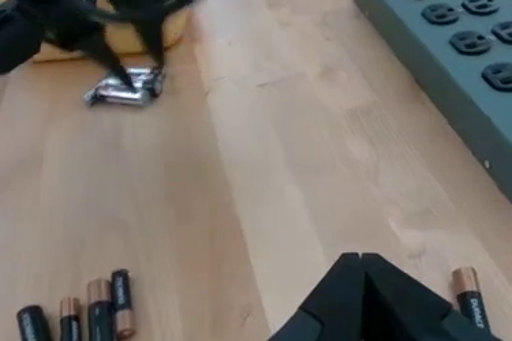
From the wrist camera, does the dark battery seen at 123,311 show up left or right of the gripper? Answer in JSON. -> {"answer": "left"}
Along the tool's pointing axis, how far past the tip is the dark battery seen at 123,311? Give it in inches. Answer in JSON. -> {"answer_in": 4.8}
